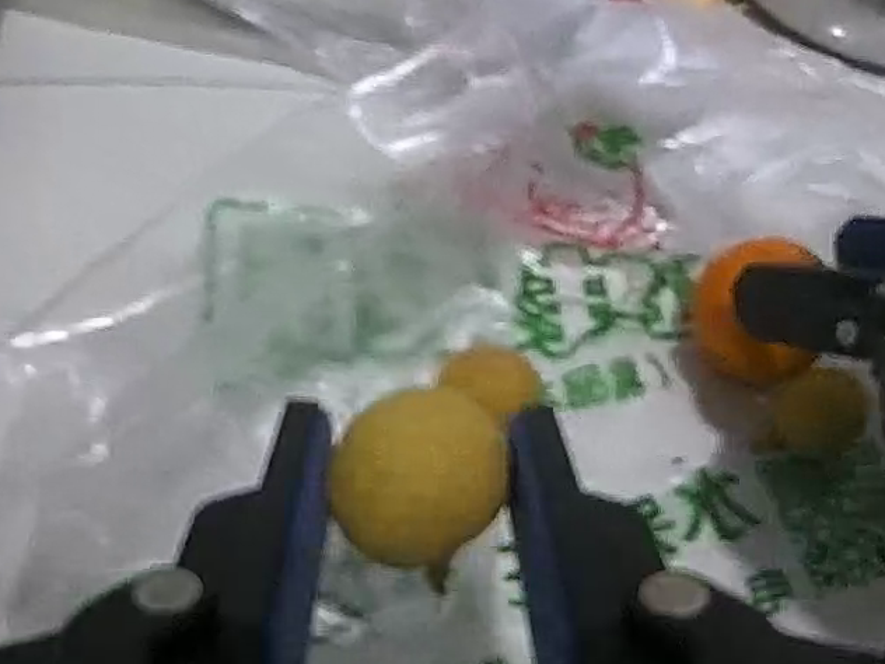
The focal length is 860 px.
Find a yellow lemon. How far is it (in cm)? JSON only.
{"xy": [416, 475], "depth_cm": 10.6}
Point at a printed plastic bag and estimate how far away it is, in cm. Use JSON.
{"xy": [602, 279], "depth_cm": 25.1}
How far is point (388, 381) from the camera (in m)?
0.210
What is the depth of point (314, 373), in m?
0.207
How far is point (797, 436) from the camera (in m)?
0.200
